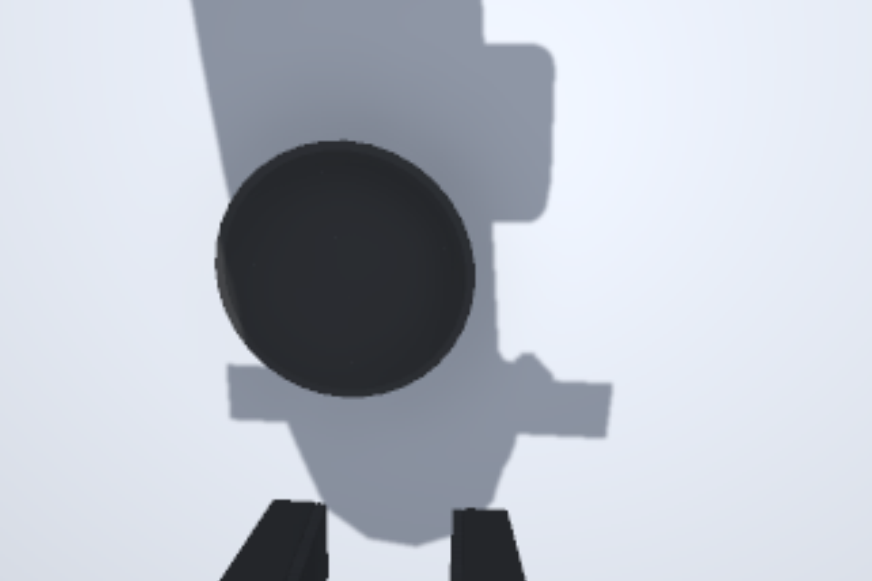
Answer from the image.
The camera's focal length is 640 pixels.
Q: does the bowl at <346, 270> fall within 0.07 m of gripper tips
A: No
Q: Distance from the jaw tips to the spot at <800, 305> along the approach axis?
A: ~0.128 m
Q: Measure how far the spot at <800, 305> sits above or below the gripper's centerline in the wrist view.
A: Up: 0.009 m
